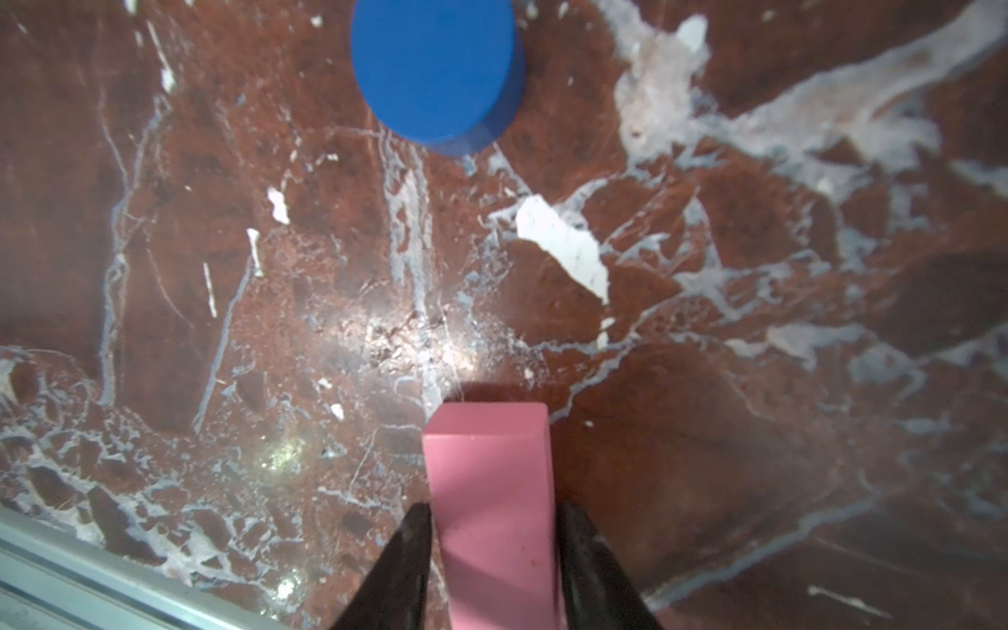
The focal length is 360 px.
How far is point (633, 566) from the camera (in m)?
0.095
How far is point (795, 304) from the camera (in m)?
0.073
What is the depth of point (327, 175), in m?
0.088
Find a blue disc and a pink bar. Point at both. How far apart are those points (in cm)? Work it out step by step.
Blue disc: pixel (436, 53), depth ≈ 6.2 cm
Pink bar: pixel (484, 440), depth ≈ 7.9 cm
Offset in the image plane ≈ 6.9 cm
Depth offset = 7.9 - 6.2 = 1.7 cm
Straight-line distance = √(offset in the image plane² + depth offset²) = √(6.9² + 1.7²) = 7.1 cm
